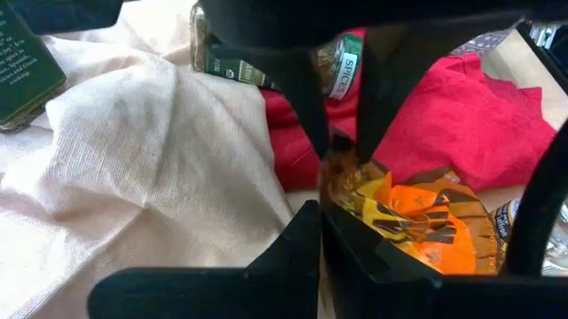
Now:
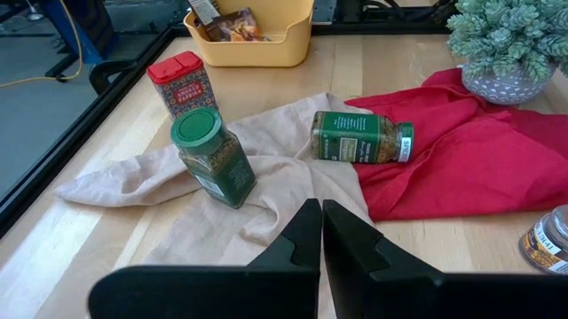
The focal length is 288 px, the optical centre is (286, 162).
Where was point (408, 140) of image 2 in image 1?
[353, 59]
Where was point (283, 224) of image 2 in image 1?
[73, 169]
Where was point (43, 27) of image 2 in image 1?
out of view
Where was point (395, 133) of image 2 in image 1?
[334, 45]
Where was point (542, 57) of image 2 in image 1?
out of view
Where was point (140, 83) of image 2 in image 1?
out of view
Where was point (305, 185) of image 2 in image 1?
[158, 98]
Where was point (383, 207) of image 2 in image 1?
[301, 162]
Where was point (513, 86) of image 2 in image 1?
hidden
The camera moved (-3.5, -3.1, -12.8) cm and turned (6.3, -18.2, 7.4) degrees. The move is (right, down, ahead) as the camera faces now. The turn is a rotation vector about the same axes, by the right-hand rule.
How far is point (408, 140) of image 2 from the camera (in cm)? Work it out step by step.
Same point in image 1: (353, 59)
Lens distortion: small
Corrected for the turn = (353, 59) rotated by (-6.3, 18.2, -7.4) degrees = (442, 68)
Parallax in y = 68 - 140 = -72 px
Pixels from centre = 68 - 162 = -94 px
Depth = (focal length * move down - pixels from centre * move ahead) / parallax = (288 * (-3.1) - (-94) * (-12.8)) / (-72) = (-892.8 - 1203.2) / (-72) = -2096 / (-72) = 29.1 cm
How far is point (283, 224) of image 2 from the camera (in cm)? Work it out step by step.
Same point in image 1: (73, 169)
Lens distortion: small
Corrected for the turn = (73, 169) rotated by (-6.3, 18.2, -7.4) degrees = (193, 216)
Parallax in x = 193 - 283 = -90 px
Pixels from centre = 193 - 286 = -93 px
Depth = (focal length * move right - pixels from centre * move ahead) / parallax = (288 * (-3.5) - (-93) * (-12.8)) / (-90) = (-1008 - 1190.4) / (-90) = -2198.4 / (-90) = 24.4 cm
